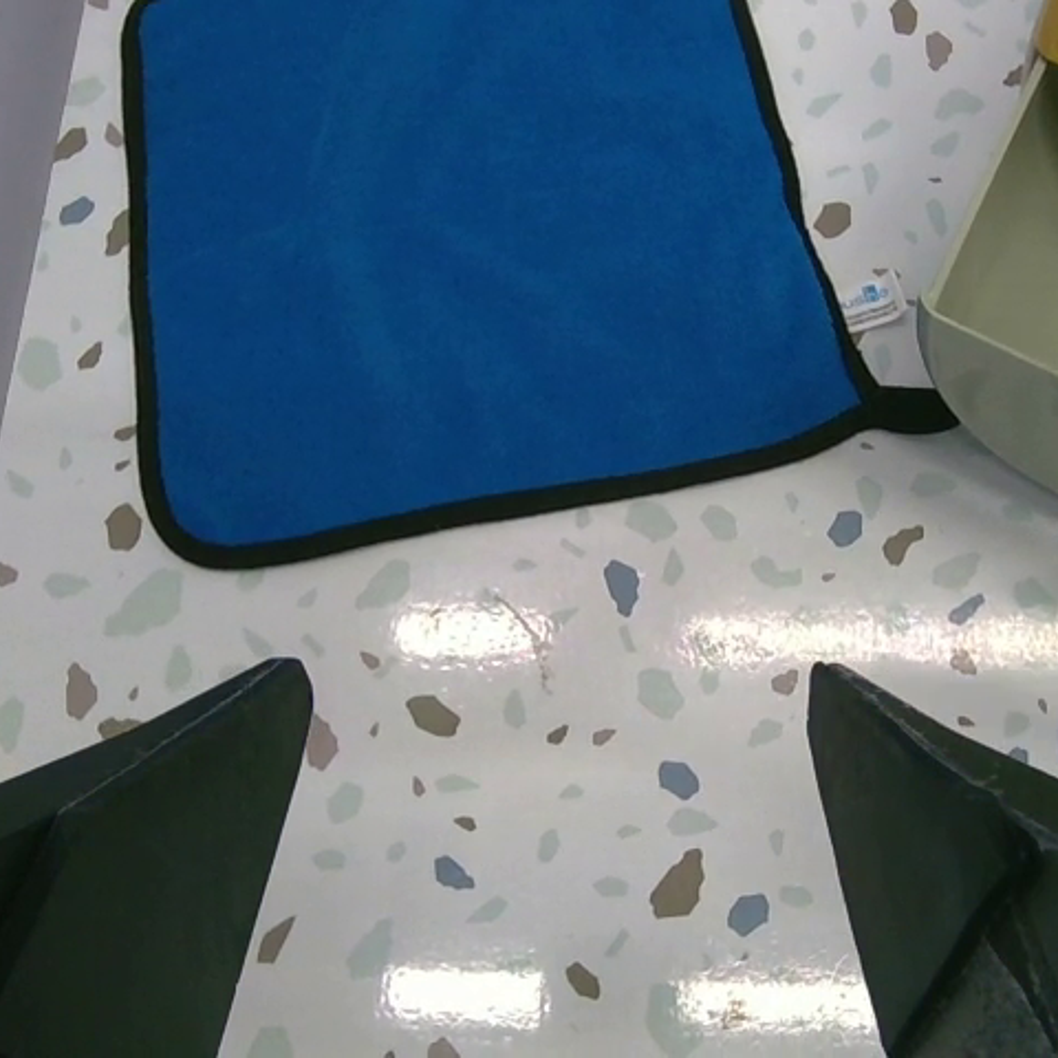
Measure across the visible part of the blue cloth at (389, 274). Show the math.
Actual size ≈ 28.3 cm
Edge pixels: (136, 285), (812, 257)
Size in pixels = sqrt((812 - 136)^2 + (285 - 257)^2) = 677 px
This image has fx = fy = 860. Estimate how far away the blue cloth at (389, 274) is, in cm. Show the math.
Distance = focal length * actual size / size in pixels = 860 * 28.3 / 677 = 35.9 cm
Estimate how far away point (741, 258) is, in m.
0.353
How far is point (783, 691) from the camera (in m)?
0.318
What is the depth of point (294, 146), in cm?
37.1
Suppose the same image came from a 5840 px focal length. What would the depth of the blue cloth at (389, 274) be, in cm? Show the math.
Distance = focal length * actual size / size in pixels = 5840 * 28.3 / 677 = 244.1 cm
